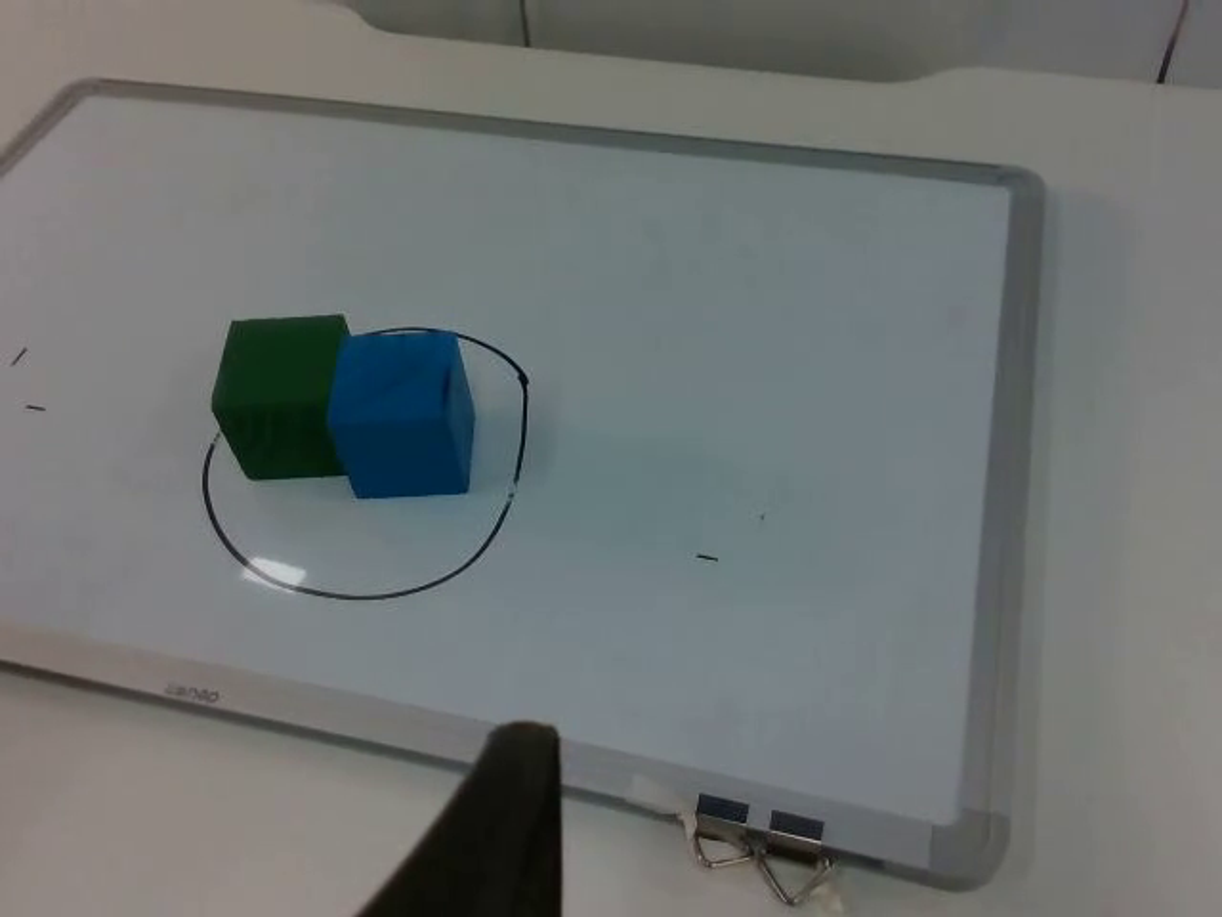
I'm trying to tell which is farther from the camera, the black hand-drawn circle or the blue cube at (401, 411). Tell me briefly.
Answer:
That would be the black hand-drawn circle.
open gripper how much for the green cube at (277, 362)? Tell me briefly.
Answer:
Something like 4.7cm.
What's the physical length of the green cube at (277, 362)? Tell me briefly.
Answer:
6.6cm.
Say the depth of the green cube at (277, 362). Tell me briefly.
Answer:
47.3cm.
